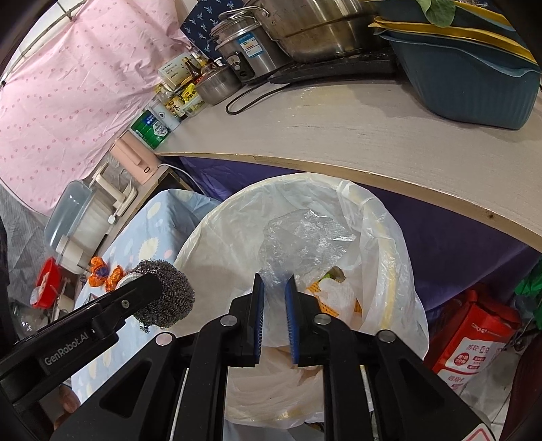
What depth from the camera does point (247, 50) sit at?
0.44 metres

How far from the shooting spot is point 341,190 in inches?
7.04

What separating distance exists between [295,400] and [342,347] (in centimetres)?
9.8

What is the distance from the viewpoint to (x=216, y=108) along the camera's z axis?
0.63 meters

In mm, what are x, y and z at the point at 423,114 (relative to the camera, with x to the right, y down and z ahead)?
(171, -128, 166)

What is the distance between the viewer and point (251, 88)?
536 millimetres

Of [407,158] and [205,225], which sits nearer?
[407,158]

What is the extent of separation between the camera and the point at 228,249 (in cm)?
29.4

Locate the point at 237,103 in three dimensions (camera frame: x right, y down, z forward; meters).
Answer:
(-0.100, -0.354, 0.516)

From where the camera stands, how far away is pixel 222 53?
1.607 ft

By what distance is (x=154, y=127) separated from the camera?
81.0 centimetres

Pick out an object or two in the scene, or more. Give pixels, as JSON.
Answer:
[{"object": "clear plastic wrap", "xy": [301, 237]}]

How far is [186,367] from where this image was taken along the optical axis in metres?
0.06

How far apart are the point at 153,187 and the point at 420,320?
0.86m

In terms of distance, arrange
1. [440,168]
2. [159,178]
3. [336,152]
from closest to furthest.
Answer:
[440,168] → [336,152] → [159,178]

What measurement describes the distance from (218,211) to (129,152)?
72.7 cm

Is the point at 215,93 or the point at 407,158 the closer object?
the point at 407,158

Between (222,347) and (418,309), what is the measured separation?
205 millimetres
